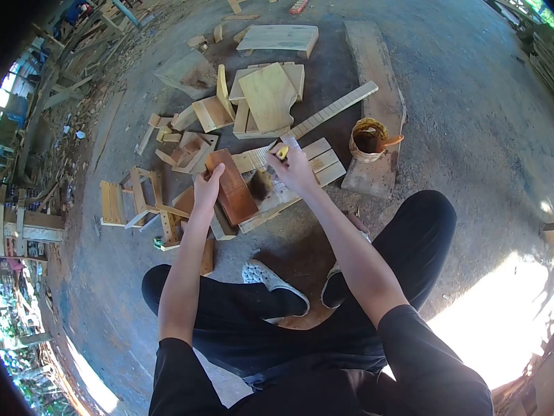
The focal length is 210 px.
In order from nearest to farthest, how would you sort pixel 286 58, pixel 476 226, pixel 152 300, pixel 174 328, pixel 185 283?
1. pixel 174 328
2. pixel 185 283
3. pixel 152 300
4. pixel 476 226
5. pixel 286 58

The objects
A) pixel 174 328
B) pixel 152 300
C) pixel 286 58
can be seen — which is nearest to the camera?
pixel 174 328

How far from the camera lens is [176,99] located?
1.012m

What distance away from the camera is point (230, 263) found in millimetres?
821

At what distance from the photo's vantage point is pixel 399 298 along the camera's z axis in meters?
0.293

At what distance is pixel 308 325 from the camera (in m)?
0.740

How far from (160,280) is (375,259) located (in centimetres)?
50.2

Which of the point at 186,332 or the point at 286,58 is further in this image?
the point at 286,58

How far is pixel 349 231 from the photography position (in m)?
0.381

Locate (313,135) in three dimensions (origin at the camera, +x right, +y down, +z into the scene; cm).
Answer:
(13.8, -27.8, 77.9)

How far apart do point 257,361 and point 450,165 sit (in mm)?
972

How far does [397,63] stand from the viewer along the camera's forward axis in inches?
28.86

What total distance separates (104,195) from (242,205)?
692 millimetres

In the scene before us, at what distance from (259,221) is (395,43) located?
1.139m

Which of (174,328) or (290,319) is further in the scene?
(290,319)

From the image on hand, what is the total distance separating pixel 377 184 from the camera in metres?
0.659

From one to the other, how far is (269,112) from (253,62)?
1.407 feet

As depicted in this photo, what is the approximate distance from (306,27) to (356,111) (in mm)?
541

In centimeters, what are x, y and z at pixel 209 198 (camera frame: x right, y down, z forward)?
(-15.5, -2.2, 47.7)

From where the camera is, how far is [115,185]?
0.794 metres

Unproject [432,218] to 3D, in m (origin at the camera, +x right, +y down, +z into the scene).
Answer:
(0.271, 0.017, 0.302)

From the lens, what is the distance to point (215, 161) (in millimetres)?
533
